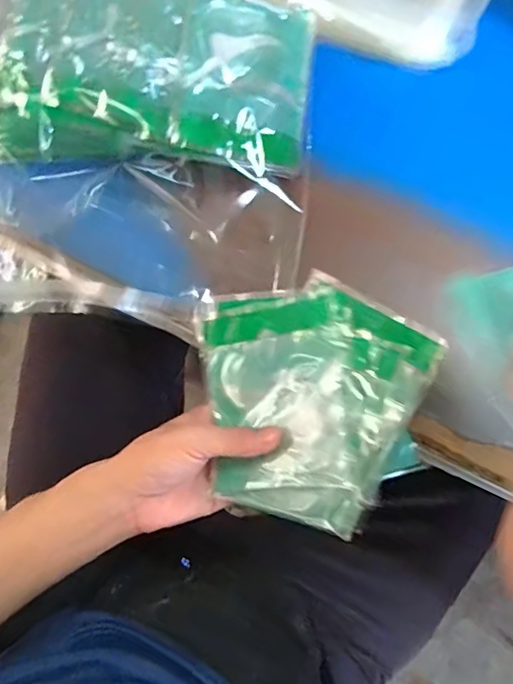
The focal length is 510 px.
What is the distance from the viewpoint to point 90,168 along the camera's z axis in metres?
0.398

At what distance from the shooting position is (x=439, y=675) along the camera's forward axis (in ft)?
3.308

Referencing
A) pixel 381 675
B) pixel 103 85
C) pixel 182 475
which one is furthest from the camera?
pixel 381 675

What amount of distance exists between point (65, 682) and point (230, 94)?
444 millimetres

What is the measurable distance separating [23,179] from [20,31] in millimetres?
116

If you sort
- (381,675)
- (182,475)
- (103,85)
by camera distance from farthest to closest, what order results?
(381,675) > (103,85) > (182,475)

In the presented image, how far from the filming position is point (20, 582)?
353mm

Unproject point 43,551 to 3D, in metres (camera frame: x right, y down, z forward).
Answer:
(-0.149, 0.147, 0.353)

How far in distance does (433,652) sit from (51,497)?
956 mm

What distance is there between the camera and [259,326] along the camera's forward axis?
389 millimetres

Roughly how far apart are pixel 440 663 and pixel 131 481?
953 mm

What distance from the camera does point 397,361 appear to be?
0.351 metres

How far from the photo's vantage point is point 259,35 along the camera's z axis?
1.336ft

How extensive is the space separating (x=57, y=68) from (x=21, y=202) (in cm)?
10.6

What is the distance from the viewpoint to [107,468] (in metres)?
0.365

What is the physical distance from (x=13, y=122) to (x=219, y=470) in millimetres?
316

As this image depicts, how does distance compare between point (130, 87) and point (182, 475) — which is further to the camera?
point (130, 87)

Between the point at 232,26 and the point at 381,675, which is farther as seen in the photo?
the point at 381,675

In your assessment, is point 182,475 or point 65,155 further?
point 65,155

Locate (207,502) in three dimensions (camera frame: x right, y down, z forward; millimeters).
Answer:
(-37, 121, 383)

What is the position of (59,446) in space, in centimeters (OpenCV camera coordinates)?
(-20.0, 10.6, 51.3)

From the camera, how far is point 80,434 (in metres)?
0.515

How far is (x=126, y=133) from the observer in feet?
1.266
